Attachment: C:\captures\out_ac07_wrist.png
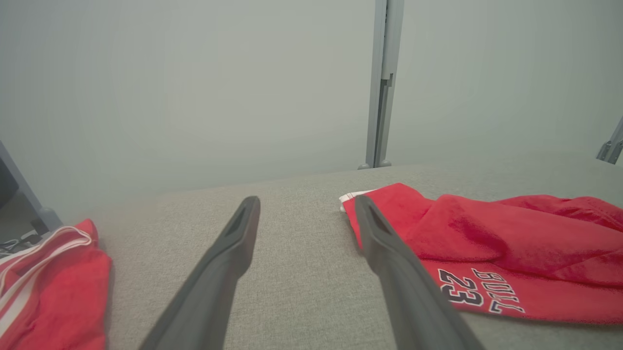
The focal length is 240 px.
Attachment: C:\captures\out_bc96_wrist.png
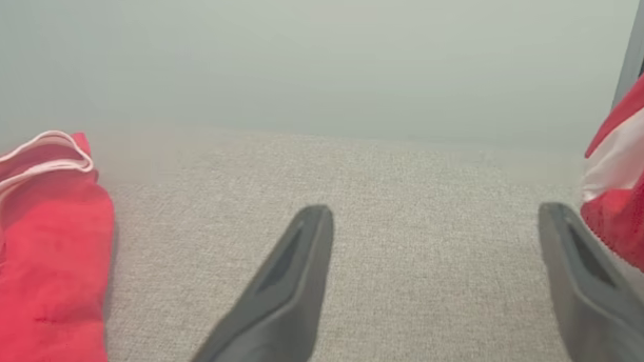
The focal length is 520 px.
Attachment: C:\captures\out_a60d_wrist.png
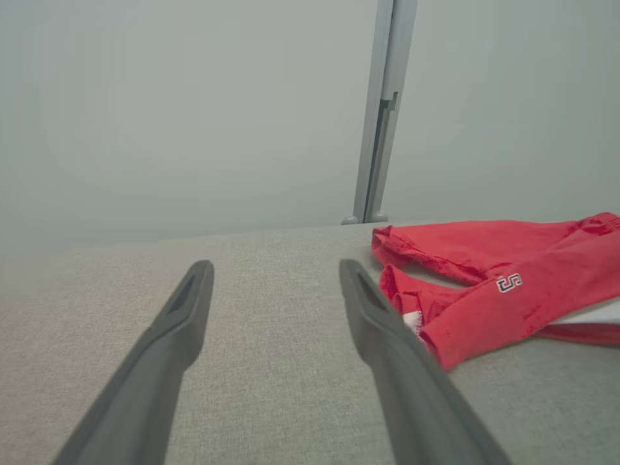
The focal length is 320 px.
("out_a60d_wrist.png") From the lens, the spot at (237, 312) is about 9.8 in away.
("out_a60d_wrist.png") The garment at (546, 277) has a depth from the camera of 9.4 in.
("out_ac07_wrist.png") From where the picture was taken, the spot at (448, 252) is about 8.7 in away.
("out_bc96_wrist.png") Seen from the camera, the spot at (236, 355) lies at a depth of 3.0 in.
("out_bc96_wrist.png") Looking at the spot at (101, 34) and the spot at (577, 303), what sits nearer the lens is the spot at (577, 303).
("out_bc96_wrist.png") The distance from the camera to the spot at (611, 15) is 24.3 in.
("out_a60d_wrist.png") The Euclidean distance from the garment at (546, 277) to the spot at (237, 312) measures 9.1 in.
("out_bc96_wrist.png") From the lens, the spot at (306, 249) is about 3.6 in away.
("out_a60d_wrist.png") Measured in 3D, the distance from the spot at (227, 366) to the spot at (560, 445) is 7.9 in.
